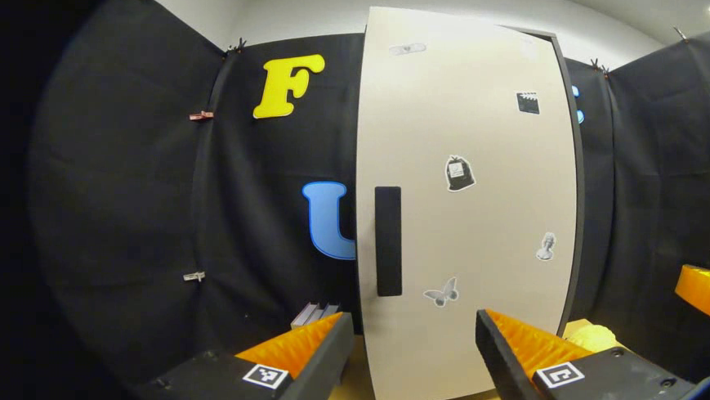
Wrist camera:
Between the spot at pixel (586, 173) and the spot at pixel (485, 183), what's the distance? In inches, please. Reply in plain English.
=> A string stretched from the spot at pixel (586, 173) to the spot at pixel (485, 183) would measure 38.1 in.
Between the spot at pixel (211, 235) and the spot at pixel (524, 98), what's the distance? In inches, please. Reply in plain English.
=> A string stretched from the spot at pixel (211, 235) to the spot at pixel (524, 98) would measure 45.8 in.
Between the spot at pixel (225, 205) and the spot at pixel (567, 195), what's the distance? In inches, please. Reply in plain English.
=> A string stretched from the spot at pixel (225, 205) to the spot at pixel (567, 195) would measure 43.4 in.
Estimate the camera's range to the spot at pixel (524, 98). In inches, please. Reply in plain English.
=> The depth of the spot at pixel (524, 98) is 13.1 in.
depth from camera for the spot at pixel (567, 195)
In inches, please. Reply in plain English.
=> The distance from the camera to the spot at pixel (567, 195) is 12.7 in.
